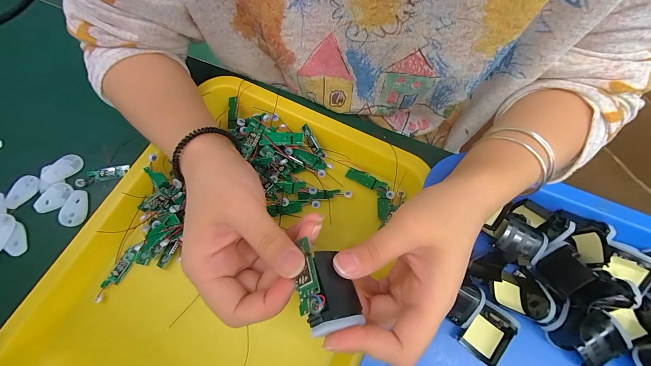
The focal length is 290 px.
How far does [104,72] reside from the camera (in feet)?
0.81

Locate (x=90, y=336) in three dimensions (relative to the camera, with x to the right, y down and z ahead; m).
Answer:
(-0.198, 0.129, 0.243)

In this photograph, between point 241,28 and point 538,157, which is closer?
point 538,157

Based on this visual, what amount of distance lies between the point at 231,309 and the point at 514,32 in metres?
0.27

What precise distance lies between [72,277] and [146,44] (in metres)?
0.21

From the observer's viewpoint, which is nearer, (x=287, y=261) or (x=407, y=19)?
(x=287, y=261)

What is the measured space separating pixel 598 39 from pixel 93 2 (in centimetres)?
38.4

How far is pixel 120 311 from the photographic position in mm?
257

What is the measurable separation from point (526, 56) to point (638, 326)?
0.25 metres

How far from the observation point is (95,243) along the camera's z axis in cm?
25.4

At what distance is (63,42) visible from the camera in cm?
41.3

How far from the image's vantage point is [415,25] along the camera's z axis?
0.22m

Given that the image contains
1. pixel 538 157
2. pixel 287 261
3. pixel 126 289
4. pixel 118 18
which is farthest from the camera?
pixel 126 289

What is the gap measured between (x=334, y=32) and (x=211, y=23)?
0.11 meters

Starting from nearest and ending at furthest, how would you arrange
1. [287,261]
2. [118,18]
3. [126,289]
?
[287,261] → [118,18] → [126,289]

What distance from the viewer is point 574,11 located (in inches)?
7.99

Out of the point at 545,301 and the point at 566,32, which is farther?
the point at 545,301

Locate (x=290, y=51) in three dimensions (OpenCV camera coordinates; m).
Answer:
(-0.031, -0.117, 0.257)

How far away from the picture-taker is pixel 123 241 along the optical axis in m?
0.27

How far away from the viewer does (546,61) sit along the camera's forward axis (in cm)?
22.9

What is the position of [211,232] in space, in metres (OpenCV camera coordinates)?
(-0.065, 0.028, 0.164)

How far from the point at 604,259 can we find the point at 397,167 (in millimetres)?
179

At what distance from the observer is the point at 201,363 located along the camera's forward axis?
252mm
